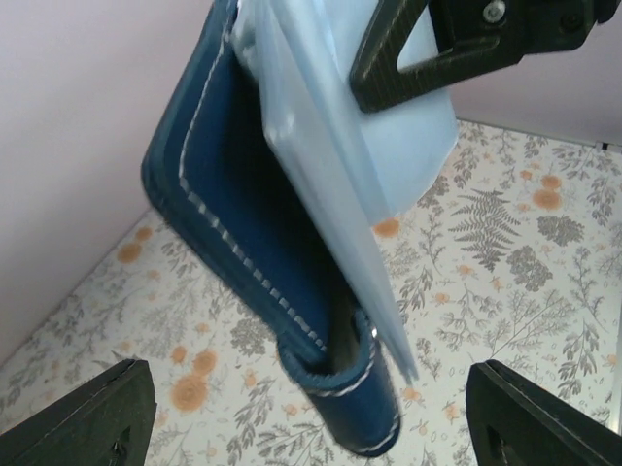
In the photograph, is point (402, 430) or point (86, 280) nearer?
point (402, 430)

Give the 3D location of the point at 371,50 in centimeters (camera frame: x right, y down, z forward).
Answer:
(1.9, -5.6, 13.0)

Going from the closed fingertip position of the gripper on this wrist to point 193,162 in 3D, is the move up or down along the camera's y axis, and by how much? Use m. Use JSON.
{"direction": "up", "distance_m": 0.044}

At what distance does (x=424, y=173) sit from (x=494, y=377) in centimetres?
9.8

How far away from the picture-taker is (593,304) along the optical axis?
537mm

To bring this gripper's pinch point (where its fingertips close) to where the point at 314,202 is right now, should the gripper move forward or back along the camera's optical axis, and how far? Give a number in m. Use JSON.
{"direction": "back", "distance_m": 0.029}

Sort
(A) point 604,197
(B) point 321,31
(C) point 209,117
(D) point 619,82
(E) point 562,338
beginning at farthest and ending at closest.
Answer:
(D) point 619,82 → (A) point 604,197 → (E) point 562,338 → (B) point 321,31 → (C) point 209,117

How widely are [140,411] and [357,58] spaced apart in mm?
114

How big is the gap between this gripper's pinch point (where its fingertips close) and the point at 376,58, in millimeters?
97

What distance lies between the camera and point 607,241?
0.59 metres

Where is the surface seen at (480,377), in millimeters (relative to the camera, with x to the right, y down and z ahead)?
(36, 30, 89)

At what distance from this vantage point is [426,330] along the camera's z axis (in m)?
0.54

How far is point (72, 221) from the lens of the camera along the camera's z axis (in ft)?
1.96

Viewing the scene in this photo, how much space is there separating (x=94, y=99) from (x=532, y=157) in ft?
2.25

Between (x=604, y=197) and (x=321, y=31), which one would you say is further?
(x=604, y=197)

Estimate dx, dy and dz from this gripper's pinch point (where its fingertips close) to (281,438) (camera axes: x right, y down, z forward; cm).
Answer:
(-3.4, 19.9, 37.9)

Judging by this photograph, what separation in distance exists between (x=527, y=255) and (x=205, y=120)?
0.62 m

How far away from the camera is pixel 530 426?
0.229 ft

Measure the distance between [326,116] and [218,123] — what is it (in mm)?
64

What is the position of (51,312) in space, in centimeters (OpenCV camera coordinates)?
(-38.4, 11.7, 61.2)

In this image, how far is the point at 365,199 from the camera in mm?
146

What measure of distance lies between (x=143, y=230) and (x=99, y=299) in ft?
0.44

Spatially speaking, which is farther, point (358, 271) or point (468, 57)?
point (468, 57)

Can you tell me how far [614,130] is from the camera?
0.75m

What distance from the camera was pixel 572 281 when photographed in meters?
0.56

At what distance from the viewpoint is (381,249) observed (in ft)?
2.05

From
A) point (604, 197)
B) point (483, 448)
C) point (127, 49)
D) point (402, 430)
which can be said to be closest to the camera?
point (483, 448)
